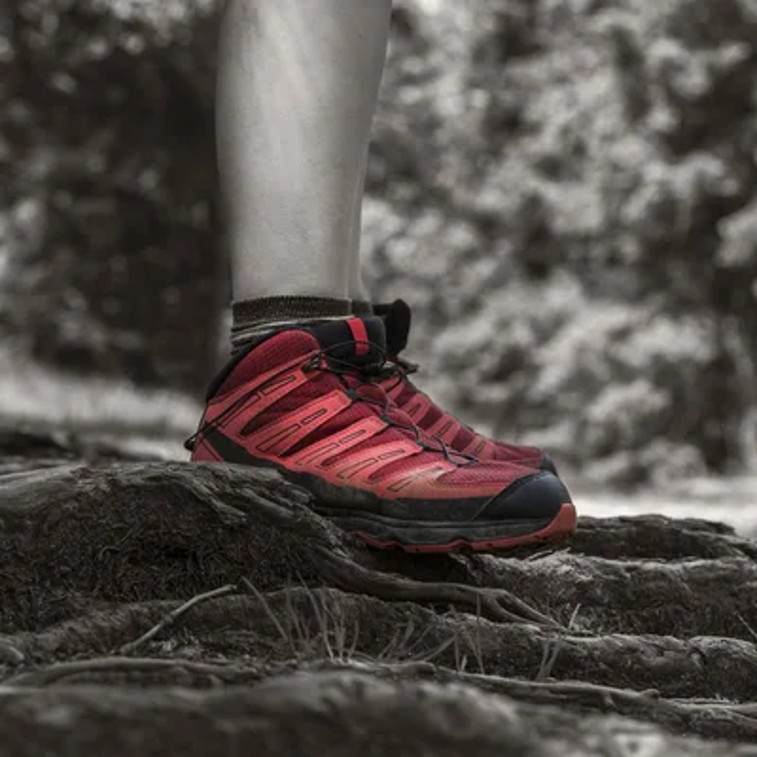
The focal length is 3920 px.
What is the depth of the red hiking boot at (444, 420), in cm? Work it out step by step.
Opposite edges: (395, 300), (557, 474)
True size: about 16.3 cm
Apparent size = sqrt((557 - 395)^2 + (474 - 300)^2) = 238 px
Distance = focal length * true size / apparent size = 3920 * 16.3 / 238 = 268.5 cm
